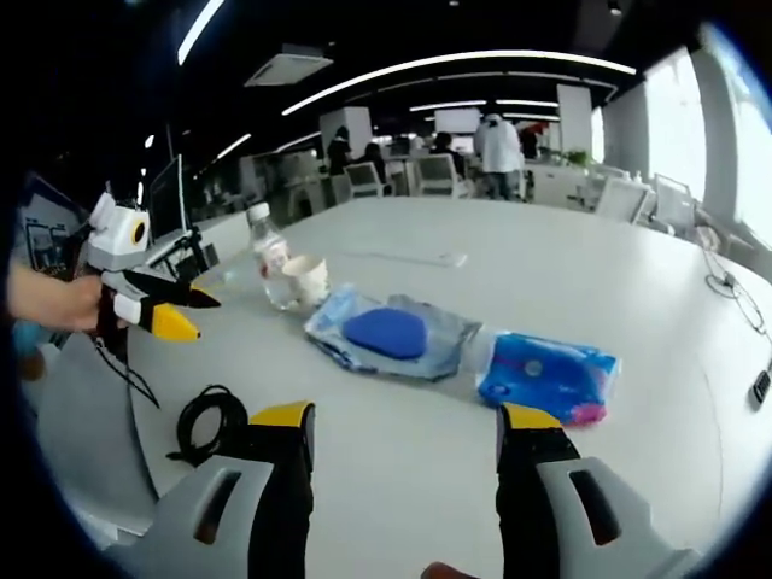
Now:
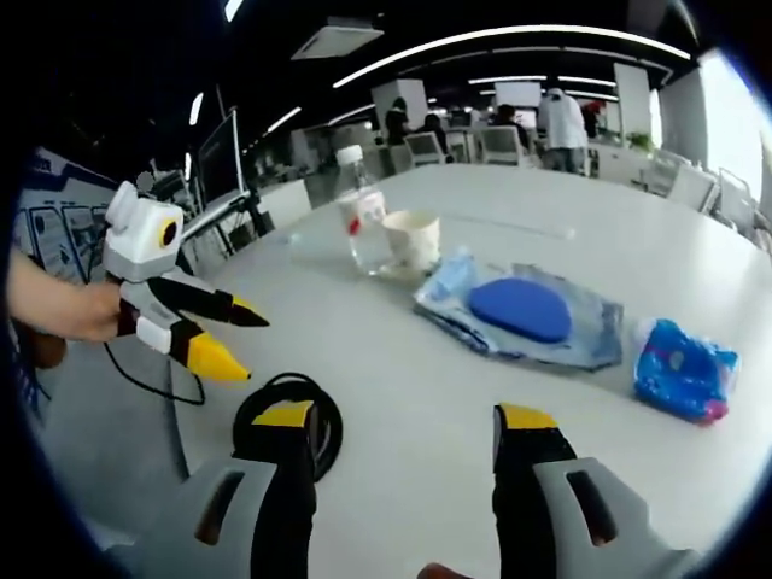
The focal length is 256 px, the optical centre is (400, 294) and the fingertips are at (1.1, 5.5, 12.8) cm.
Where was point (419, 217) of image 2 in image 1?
[310, 262]
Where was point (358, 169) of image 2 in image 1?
[266, 225]
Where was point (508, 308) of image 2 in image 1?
[372, 332]
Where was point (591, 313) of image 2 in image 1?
[451, 332]
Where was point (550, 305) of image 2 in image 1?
[411, 328]
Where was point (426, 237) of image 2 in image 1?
[312, 279]
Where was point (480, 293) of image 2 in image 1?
[354, 322]
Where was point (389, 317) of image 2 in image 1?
[287, 343]
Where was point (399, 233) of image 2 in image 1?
[291, 277]
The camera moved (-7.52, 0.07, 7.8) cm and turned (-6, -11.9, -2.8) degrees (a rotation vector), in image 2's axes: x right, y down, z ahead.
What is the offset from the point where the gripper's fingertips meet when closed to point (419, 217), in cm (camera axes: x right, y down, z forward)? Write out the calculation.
Match in image 1: (310, 262)
Lens distortion: too large to triangulate
Estimated depth ≈ 30.8 cm
Right of the camera ≈ 2.3 cm
Down from the camera ≈ -9.6 cm
Offset = (right, down, depth) − fingertips = (2.3, -9.6, 30.8) − (1.1, 5.5, 12.8) = (1.2, -15.1, 18.0) cm
If I closed now, would that point be between the fingertips? no
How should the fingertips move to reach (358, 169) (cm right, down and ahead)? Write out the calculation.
Match in image 1: (266, 225)
Lens distortion: too large to triangulate
Estimated depth ≈ 28.5 cm
Right of the camera ≈ -5.1 cm
Down from the camera ≈ -15.4 cm
Offset = (right, down, depth) − fingertips = (-5.1, -15.4, 28.5) − (1.1, 5.5, 12.8) = (-6.2, -20.9, 15.7) cm
If I closed now, would that point be between the fingertips? no
